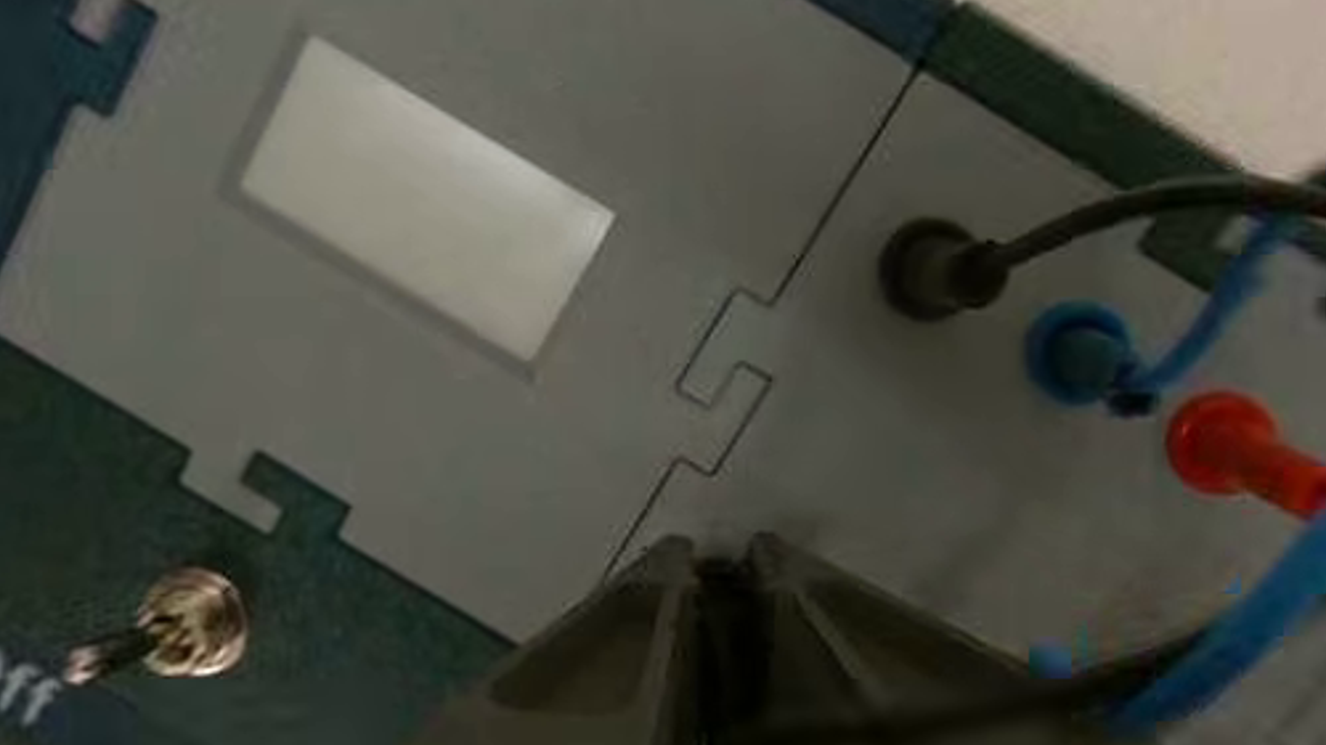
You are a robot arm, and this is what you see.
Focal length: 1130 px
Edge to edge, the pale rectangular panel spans 0.025 meters.
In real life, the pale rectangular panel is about 0.049 meters long.
